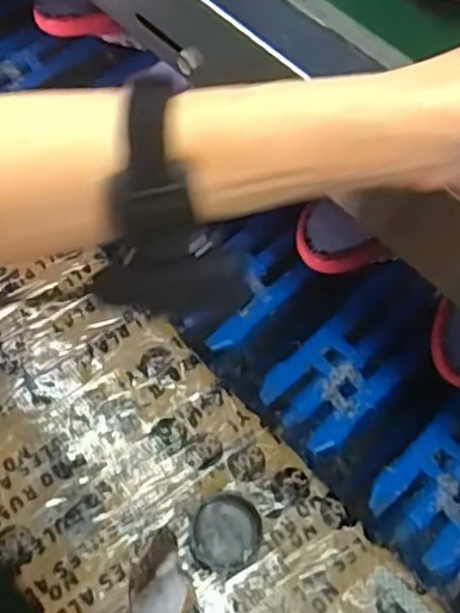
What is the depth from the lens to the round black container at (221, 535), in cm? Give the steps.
Edge pixels: (225, 491), (225, 577)
Actual size across the view ~ 7.2 cm
Size in pixels = 577 - 491 = 86 px
Focal length ~ 740 px
Depth = focal length * actual size / size in pixels = 740 * 7.2 / 86 = 62.0 cm
